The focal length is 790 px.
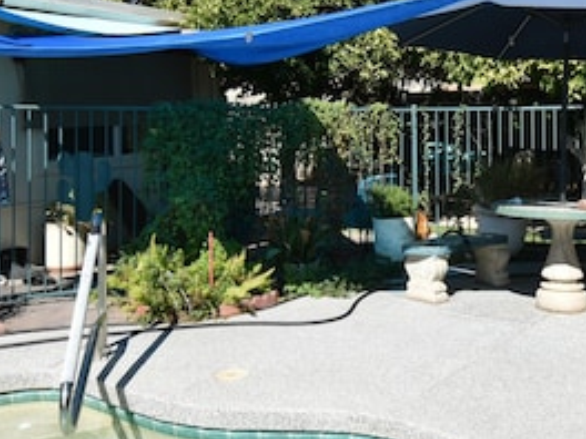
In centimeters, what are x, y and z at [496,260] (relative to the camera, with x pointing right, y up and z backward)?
(199, -41, -766)

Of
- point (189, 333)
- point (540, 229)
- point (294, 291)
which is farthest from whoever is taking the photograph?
point (540, 229)

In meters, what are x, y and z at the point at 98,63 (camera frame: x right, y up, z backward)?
(-2.37, 1.97, -10.21)

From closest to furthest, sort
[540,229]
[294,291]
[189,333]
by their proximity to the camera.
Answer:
[189,333]
[294,291]
[540,229]

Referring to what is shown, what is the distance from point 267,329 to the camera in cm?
651

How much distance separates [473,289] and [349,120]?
9.63 feet

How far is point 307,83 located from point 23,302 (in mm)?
6752

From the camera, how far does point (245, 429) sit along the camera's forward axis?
187 inches

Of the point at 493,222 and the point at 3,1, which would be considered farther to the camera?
the point at 493,222

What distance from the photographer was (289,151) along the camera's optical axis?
8591 mm

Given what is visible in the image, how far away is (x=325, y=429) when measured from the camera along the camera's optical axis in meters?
4.58

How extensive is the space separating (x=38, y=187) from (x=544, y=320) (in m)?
5.97

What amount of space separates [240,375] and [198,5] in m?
8.05

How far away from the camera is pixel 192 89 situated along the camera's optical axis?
39.8ft

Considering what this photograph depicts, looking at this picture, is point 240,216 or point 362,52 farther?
point 362,52

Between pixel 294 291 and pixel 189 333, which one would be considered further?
pixel 294 291

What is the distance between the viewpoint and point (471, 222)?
11236 millimetres

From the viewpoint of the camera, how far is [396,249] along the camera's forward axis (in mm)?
9004

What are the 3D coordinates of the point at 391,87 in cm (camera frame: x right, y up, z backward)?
(171, 228, -1346)

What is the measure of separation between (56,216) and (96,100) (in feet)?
5.90

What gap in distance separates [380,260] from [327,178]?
116cm

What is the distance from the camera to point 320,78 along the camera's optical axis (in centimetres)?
1314

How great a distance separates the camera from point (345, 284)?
786 centimetres
